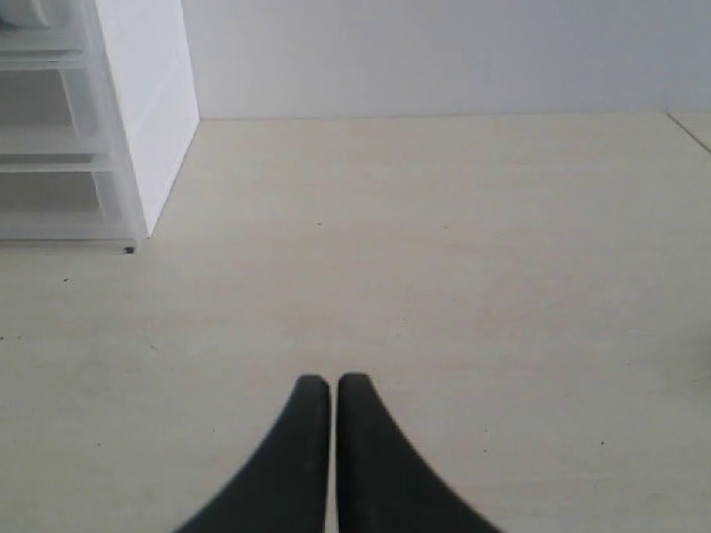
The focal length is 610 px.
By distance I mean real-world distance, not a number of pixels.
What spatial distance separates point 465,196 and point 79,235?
319mm

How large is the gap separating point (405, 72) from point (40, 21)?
36.3 centimetres

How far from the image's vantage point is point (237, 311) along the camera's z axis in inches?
16.23

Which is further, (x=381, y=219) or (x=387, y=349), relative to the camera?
(x=381, y=219)

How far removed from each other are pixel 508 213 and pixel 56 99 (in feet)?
1.155

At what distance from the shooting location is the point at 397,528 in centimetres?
6.9

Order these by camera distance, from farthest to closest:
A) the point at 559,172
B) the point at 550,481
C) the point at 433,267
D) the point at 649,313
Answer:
the point at 559,172 → the point at 433,267 → the point at 649,313 → the point at 550,481

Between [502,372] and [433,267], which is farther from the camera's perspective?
[433,267]

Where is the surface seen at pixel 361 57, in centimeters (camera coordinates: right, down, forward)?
(0.6, -21.4, 62.7)

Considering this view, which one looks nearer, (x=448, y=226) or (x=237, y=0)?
(x=448, y=226)

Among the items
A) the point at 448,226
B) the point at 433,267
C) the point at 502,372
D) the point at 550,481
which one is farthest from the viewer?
the point at 448,226

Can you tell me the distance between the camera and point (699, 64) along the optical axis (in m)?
0.640

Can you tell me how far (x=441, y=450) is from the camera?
1.064 feet

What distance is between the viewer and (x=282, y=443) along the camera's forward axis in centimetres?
8.9

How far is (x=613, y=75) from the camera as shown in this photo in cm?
64.6

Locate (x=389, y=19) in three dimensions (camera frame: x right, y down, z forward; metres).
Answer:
(0.033, -0.244, 0.604)

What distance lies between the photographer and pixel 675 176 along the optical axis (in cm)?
56.9

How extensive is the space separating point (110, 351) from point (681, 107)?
2.033 feet

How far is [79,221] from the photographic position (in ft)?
1.523

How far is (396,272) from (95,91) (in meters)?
0.239

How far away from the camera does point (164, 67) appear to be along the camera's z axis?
528 mm

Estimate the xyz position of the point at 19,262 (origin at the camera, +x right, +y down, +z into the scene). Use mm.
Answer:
(-251, -3, 457)

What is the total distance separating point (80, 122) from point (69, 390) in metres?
0.181
